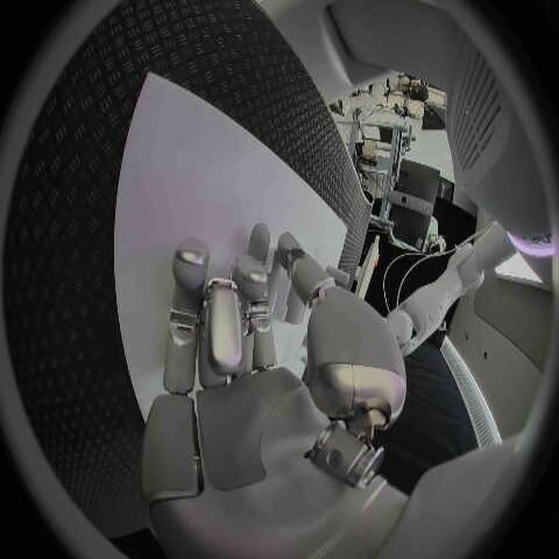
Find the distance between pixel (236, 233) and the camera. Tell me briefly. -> It's 11.2 cm away.
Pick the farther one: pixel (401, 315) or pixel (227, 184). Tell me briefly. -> That's pixel (401, 315).
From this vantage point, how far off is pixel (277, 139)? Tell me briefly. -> 11.4 cm.
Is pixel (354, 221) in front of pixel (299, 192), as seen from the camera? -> no
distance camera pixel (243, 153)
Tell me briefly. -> It's about 9.6 cm away.
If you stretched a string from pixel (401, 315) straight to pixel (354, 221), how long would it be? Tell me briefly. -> About 24.7 cm.
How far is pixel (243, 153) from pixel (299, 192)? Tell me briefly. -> Roughly 7.9 cm.
